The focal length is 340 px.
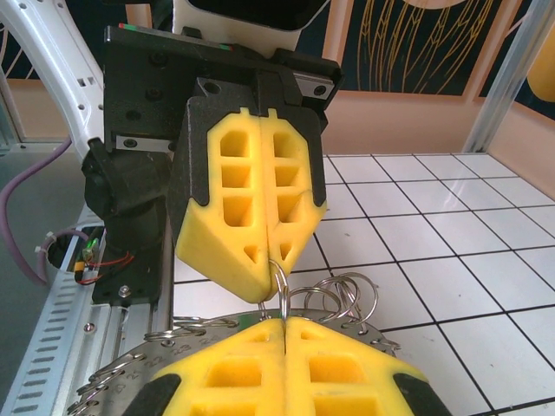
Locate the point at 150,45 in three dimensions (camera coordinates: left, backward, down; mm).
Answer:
(42, -113, -55)

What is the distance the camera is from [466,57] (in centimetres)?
72.3

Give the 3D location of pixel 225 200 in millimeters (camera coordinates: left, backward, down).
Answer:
(17, -112, -4)

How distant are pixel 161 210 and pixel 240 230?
34.2 cm

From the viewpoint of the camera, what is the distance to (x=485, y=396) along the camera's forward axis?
335 mm

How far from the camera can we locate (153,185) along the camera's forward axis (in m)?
0.37

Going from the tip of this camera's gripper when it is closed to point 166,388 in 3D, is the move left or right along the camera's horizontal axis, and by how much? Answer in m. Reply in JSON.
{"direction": "left", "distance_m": 0.022}

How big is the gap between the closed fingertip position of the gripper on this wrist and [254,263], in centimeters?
2.6

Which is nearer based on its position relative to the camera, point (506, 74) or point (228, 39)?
point (228, 39)

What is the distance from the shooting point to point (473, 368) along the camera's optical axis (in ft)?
1.17

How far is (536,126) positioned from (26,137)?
3.367ft

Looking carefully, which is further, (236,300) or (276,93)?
(236,300)

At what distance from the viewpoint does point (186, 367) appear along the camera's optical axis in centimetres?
6.6

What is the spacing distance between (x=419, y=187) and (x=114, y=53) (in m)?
0.62

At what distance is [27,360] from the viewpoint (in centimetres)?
32.0

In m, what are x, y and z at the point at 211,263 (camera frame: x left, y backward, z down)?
(0.023, -0.117, 0.018)

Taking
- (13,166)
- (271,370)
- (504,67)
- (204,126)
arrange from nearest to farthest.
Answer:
(271,370) → (204,126) → (13,166) → (504,67)

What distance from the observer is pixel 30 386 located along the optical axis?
0.30m

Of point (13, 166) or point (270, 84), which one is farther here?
point (13, 166)

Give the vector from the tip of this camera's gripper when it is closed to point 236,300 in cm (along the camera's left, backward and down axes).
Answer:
(5.0, -30.5, 6.9)

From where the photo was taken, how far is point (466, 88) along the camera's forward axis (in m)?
0.77

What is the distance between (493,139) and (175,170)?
91.1 centimetres

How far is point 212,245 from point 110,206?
0.29 meters

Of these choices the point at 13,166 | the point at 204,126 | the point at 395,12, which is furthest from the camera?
the point at 395,12

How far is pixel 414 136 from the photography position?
2.652 feet

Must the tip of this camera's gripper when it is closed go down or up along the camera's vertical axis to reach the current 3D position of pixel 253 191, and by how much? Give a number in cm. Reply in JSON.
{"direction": "up", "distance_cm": 4.1}

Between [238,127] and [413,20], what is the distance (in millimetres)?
693
